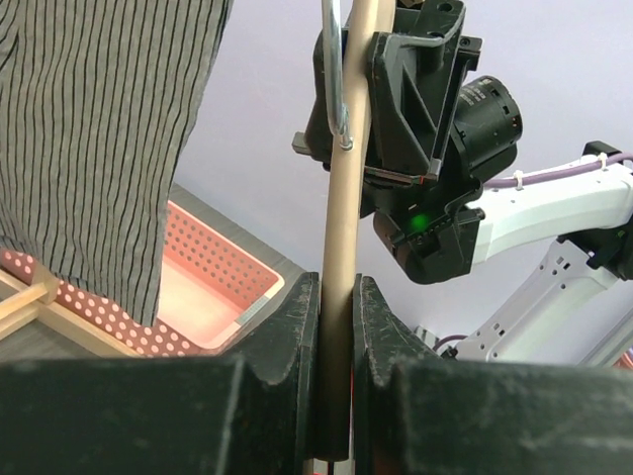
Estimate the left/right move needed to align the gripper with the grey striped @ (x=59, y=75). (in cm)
Around 14 cm to the left.

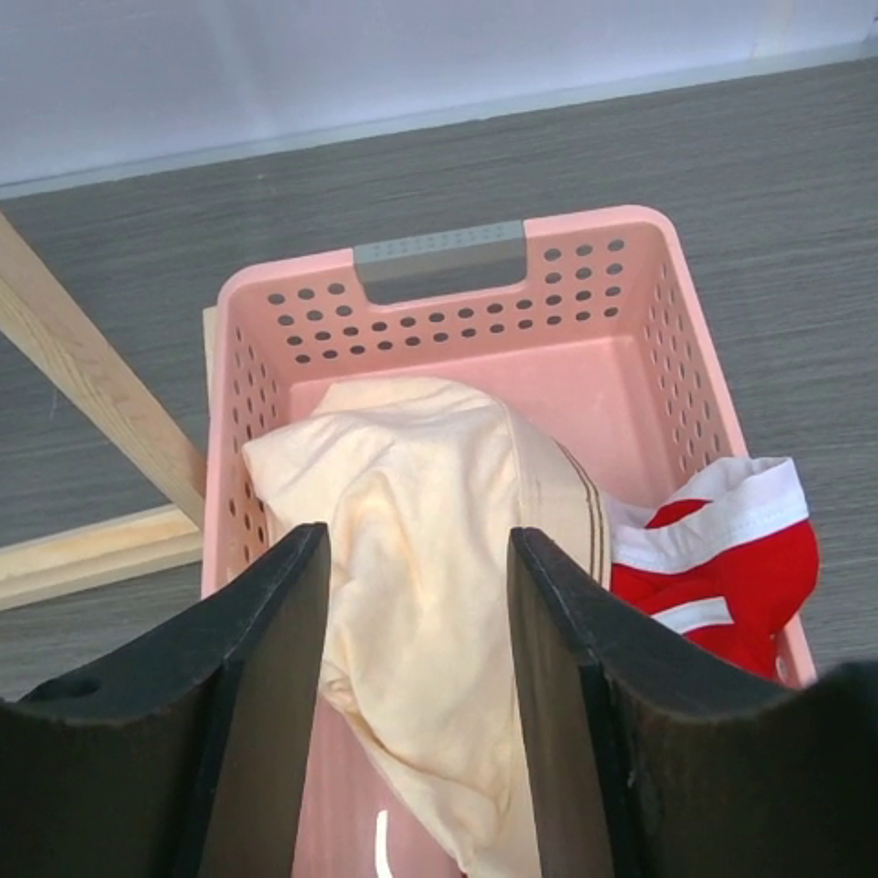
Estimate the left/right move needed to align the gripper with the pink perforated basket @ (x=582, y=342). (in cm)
Around 9 cm to the right.

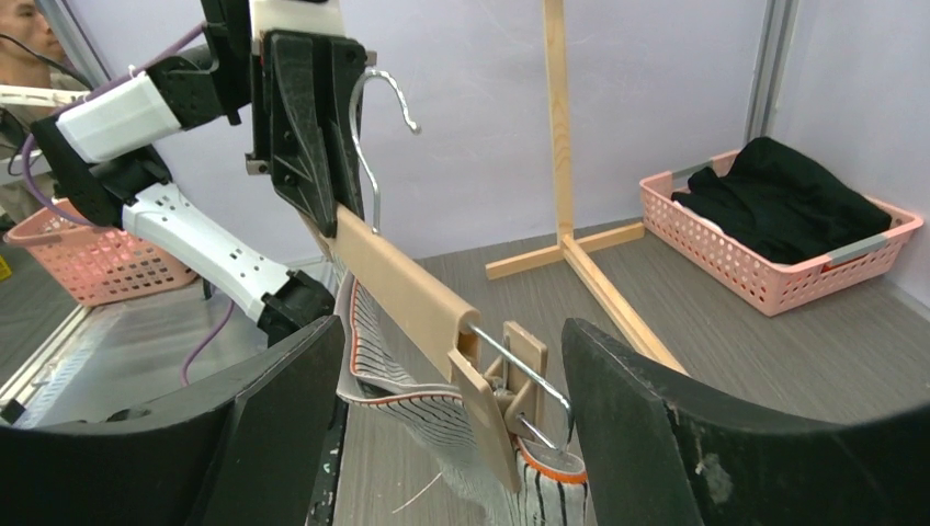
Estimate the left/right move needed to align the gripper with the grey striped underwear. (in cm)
Around 3 cm to the right.

